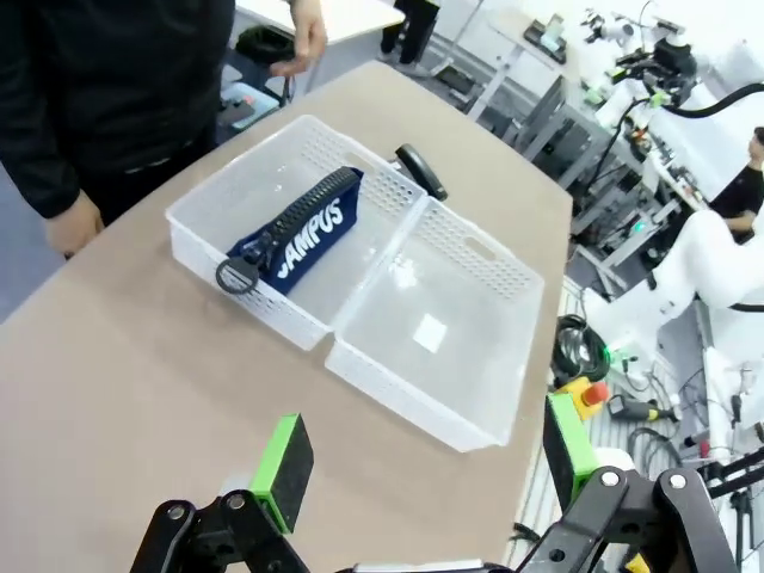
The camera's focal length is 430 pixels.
Looking through the camera, the navy pouch seen at (277, 256) is about 43.5 cm away.
From the image, the width of the basket seen at (436, 334) is estimated at 22.8 cm.
The Euclidean distance from the basket seen at (436, 334) to the navy pouch seen at (277, 256) measures 23.7 cm.
